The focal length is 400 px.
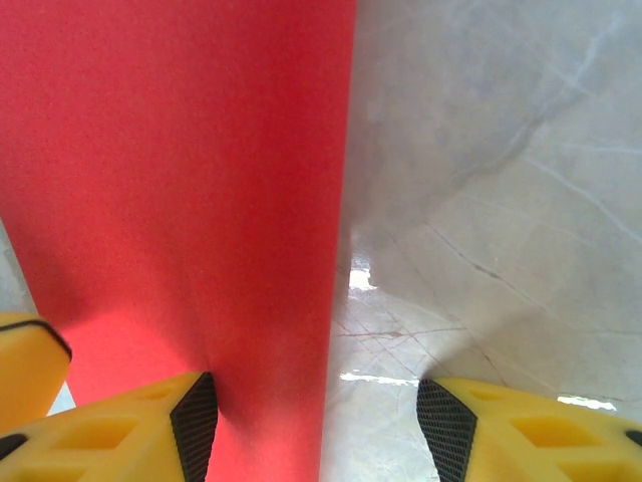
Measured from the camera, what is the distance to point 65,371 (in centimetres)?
9.9

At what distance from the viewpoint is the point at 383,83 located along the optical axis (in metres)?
0.061

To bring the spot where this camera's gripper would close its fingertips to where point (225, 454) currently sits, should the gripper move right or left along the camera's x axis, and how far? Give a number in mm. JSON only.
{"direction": "left", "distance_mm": 28}

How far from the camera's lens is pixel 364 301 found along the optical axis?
0.268 feet

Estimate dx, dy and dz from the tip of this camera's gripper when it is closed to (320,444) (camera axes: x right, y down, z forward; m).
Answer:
(0.000, 0.021, 0.016)

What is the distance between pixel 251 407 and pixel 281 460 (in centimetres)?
2.2

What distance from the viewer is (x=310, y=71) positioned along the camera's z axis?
2.42 inches

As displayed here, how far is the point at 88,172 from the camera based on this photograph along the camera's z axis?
83 mm

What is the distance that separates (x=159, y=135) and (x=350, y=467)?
0.099 meters

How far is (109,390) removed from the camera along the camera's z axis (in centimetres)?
12.1

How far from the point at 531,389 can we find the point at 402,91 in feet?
0.215

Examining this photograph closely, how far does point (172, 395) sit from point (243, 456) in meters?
0.048

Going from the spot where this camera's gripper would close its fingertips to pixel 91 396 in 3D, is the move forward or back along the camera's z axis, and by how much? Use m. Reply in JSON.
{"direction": "forward", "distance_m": 0.033}

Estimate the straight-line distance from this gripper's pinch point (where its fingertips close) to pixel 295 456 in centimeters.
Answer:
3.0

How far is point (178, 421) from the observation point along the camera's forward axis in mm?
71

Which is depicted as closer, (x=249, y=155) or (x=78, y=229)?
(x=249, y=155)

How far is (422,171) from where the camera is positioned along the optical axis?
6.6 centimetres

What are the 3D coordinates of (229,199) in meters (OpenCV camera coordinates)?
(-0.017, -0.008, 0.076)

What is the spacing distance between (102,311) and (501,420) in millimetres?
96

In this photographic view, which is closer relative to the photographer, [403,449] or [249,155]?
[249,155]

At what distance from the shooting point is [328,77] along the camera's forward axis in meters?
0.061

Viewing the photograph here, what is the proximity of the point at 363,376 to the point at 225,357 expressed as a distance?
3.3 centimetres

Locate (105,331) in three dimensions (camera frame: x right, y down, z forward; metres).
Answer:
(-0.058, 0.024, 0.107)

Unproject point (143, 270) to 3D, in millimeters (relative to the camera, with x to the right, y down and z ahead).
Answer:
(-40, 7, 92)

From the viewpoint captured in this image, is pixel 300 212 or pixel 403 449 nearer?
pixel 300 212
